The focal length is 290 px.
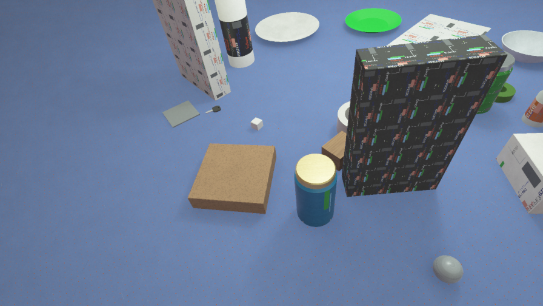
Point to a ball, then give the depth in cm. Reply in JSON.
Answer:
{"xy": [448, 269], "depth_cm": 44.9}

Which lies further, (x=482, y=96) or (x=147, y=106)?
(x=147, y=106)

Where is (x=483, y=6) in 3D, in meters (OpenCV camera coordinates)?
(0.792, -0.547, 1.089)

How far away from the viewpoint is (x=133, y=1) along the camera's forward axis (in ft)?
5.042

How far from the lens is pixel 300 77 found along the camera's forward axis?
90.6cm

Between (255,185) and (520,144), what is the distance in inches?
20.15

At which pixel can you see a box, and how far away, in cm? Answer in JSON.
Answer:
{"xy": [413, 111], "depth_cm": 43.5}

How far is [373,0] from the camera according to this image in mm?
1228

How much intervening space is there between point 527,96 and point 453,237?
491 mm

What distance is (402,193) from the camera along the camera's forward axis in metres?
0.592

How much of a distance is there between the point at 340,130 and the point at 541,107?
0.431m

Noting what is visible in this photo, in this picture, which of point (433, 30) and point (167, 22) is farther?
point (433, 30)

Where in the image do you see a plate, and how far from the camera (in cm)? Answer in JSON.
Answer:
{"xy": [373, 20], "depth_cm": 109.8}

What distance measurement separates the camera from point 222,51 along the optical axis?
1068mm

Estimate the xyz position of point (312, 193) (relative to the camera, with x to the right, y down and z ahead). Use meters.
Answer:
(0.067, 0.066, 0.475)

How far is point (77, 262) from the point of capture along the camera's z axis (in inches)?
22.28

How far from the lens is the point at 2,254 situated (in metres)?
0.595

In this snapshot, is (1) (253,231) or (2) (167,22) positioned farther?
(2) (167,22)

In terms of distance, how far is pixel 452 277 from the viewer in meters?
0.446

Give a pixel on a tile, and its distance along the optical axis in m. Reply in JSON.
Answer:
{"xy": [180, 113], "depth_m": 0.841}

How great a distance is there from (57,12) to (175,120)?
4.289 feet
